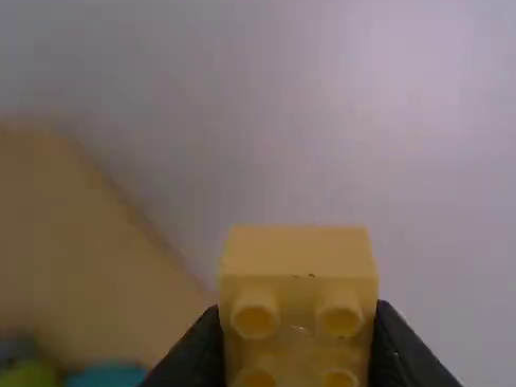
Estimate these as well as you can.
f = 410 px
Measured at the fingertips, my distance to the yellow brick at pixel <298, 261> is 20 millimetres.
